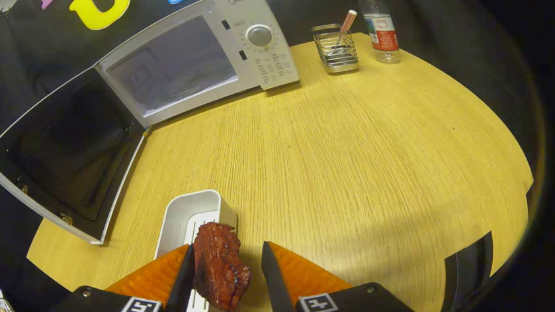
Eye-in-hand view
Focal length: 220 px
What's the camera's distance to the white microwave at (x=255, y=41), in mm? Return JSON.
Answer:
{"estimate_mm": 316}
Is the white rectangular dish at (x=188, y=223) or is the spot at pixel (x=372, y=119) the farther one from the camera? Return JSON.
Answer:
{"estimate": "spot at pixel (x=372, y=119)"}
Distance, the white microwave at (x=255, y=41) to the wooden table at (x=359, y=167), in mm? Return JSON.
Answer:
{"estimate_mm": 275}
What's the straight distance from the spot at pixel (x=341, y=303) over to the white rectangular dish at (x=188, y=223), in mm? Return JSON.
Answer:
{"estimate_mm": 211}
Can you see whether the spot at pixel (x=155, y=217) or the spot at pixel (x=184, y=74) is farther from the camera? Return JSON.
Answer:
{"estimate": "spot at pixel (x=184, y=74)"}
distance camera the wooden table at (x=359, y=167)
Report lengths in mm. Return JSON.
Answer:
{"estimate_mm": 235}
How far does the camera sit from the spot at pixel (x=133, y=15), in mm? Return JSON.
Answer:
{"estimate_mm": 517}
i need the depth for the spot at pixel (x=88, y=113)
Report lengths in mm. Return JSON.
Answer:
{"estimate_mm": 280}
